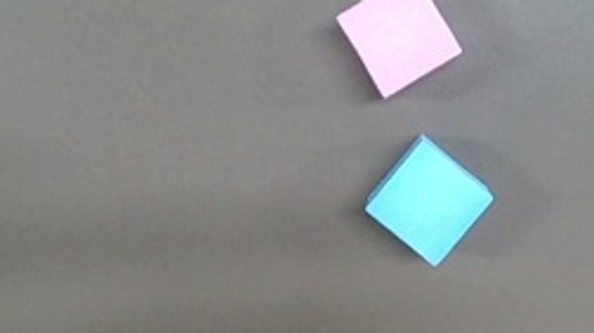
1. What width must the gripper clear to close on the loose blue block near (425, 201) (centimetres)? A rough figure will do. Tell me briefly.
Best guess: 6 centimeters.
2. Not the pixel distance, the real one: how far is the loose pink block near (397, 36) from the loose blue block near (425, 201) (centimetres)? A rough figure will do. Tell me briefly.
It's about 11 centimeters.
